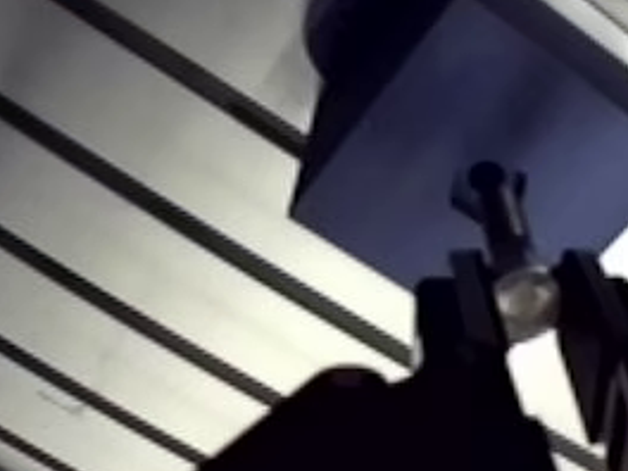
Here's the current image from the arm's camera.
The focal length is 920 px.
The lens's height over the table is 27.6cm.
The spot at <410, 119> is 7.1cm above the table.
